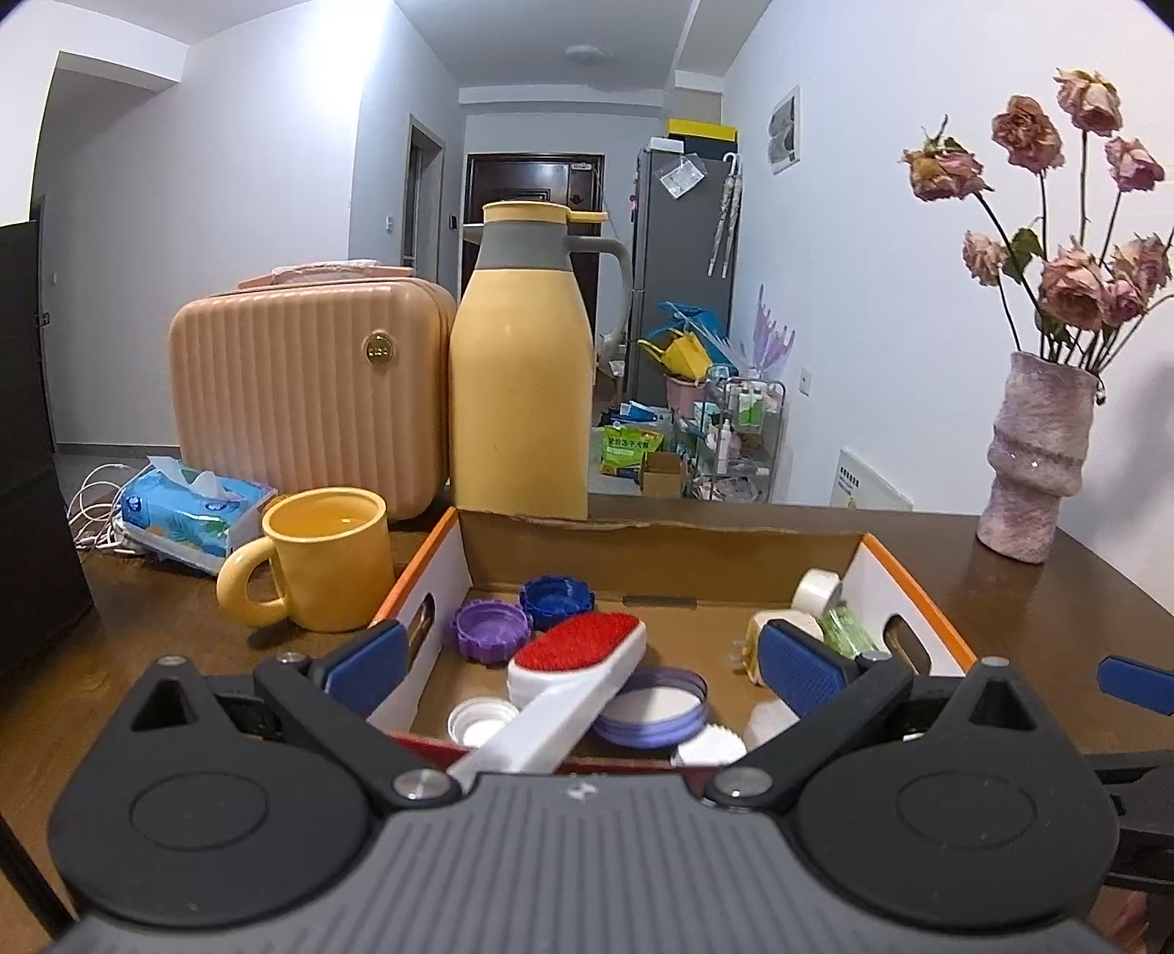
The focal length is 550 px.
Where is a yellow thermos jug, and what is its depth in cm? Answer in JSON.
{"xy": [523, 349], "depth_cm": 46.2}
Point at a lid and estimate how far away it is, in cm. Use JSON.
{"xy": [491, 627], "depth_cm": 35.7}
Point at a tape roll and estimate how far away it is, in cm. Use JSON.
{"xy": [817, 591], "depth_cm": 37.4}
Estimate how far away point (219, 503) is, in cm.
40.2
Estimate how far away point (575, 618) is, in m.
0.344
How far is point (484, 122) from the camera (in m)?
3.919
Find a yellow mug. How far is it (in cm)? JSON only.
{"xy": [328, 544], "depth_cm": 33.6}
